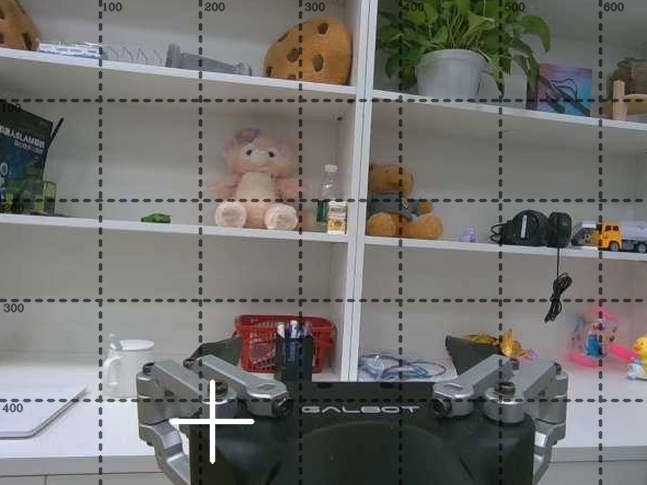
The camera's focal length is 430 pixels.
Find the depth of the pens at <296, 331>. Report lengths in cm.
The depth is 100.2 centimetres.

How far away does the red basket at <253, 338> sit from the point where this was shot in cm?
The red basket at <253, 338> sits about 101.9 centimetres away.

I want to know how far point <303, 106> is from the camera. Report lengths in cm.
About 110.1 centimetres.

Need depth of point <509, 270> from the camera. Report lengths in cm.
Estimated at 131.5 centimetres.

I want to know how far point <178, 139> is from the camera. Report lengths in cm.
117.1 centimetres or so.

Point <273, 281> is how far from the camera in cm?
About 120.6 centimetres from the camera.

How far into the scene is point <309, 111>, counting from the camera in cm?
Its depth is about 112.9 centimetres.

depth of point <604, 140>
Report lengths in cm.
Estimated at 124.0 centimetres.

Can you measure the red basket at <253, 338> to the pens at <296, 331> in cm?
Straight line: 10.6 centimetres.

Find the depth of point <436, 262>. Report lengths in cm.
Roughly 127.9 centimetres.

